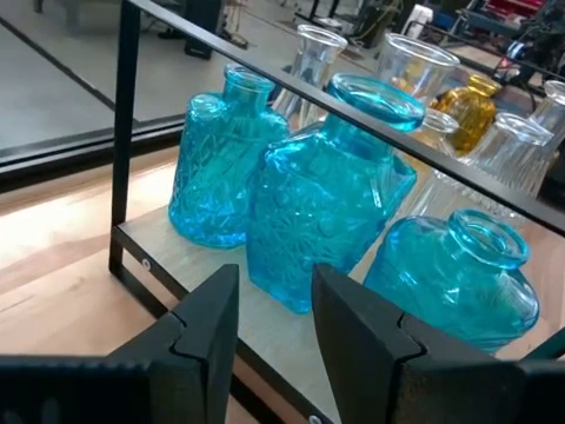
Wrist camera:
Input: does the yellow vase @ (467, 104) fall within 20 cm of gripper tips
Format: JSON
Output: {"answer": false}
